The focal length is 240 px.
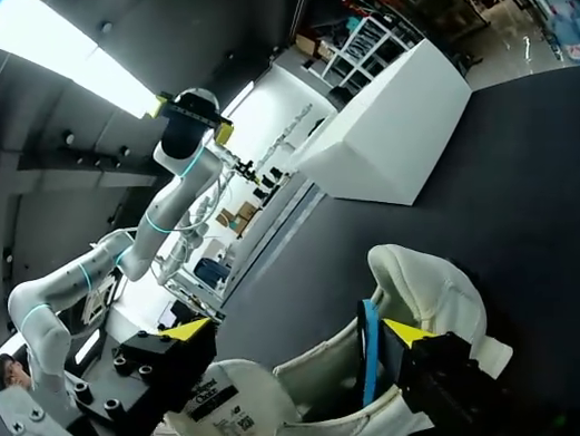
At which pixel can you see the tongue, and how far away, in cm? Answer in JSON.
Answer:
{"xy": [219, 405], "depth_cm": 10.7}

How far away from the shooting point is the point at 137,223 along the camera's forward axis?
14.604 ft

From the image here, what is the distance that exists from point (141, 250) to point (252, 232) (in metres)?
1.585

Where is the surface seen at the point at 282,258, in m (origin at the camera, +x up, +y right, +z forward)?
(-0.127, -0.025, 0.733)

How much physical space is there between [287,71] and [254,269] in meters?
4.724

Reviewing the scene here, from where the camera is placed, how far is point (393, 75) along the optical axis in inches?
11.04

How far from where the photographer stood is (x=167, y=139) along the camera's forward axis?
343 millimetres

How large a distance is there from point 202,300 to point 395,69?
2.177 metres

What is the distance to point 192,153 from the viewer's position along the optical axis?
37.9 cm

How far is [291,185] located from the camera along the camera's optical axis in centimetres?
188.1

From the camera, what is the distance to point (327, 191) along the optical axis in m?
0.631

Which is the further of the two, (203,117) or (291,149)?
(291,149)

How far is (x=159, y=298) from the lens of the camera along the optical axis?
460.0 cm

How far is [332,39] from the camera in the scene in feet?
9.525

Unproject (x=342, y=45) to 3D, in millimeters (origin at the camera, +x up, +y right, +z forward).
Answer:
(2779, 793, 2922)

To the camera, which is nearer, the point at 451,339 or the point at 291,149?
the point at 451,339

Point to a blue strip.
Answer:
(369, 354)

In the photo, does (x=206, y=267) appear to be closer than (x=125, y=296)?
Yes

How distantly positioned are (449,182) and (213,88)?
5194 mm
